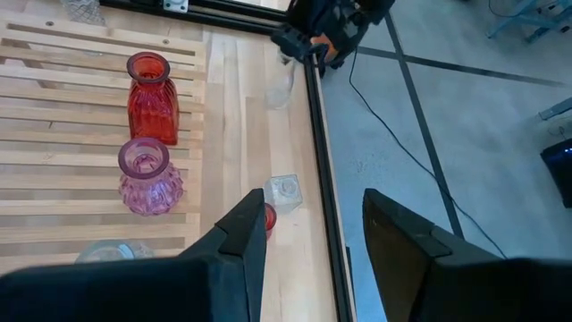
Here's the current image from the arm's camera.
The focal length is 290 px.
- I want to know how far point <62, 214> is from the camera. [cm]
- 30.2 centimetres from the camera.
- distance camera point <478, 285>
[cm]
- Around 5.0 centimetres.
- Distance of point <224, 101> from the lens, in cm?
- I'd say 61.3 centimetres.
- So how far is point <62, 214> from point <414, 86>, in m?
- Just about 2.195 metres.
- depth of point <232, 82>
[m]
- It's about 0.636 metres away.
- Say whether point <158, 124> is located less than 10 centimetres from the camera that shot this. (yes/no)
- no
